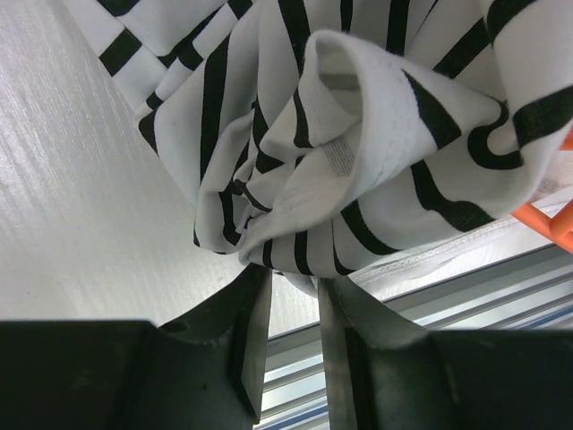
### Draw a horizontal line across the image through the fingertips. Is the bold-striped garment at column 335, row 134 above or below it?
Above

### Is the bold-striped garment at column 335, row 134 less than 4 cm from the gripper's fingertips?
No

